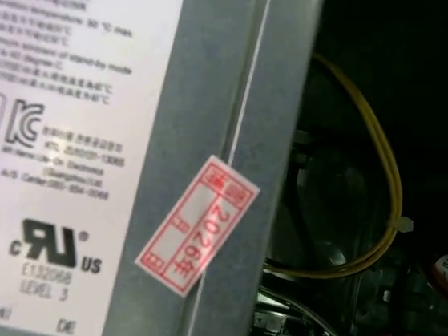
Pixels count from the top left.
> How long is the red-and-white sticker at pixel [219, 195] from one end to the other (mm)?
15 millimeters
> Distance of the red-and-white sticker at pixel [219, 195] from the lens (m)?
0.036 meters
